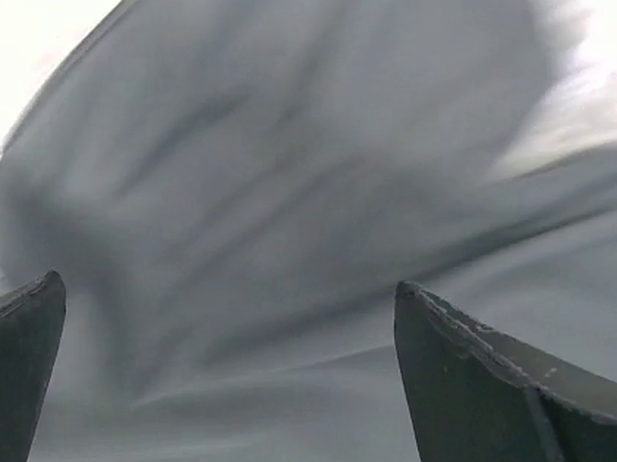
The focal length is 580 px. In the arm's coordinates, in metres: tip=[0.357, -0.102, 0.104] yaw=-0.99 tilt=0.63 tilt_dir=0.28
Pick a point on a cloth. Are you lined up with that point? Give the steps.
Cloth: at (273, 140)
Where the gripper would land if lowered vertically: (189, 201)
Gap right in the picture: about 0.036 m
Gap up in the picture: about 0.025 m
Picture right, in the arm's axes = (cos(yaw), sin(yaw)) = (cos(-0.99), sin(-0.99)) = (0.549, -0.836)
Picture up, in the arm's axes = (-sin(yaw), cos(yaw)) = (0.836, 0.549)
Move = gap right * picture right + gap up * picture up = 0.036 * (0.549, -0.836) + 0.025 * (0.836, 0.549) = (0.041, -0.016) m
Target = tip + move = (0.357, -0.102) + (0.041, -0.016) = (0.398, -0.118) m
Length of the move = sqrt(0.041^2 + (-0.016)^2) = 0.044 m
Lined up (within 0.02 m)? 0.044 >= 0.02, so no
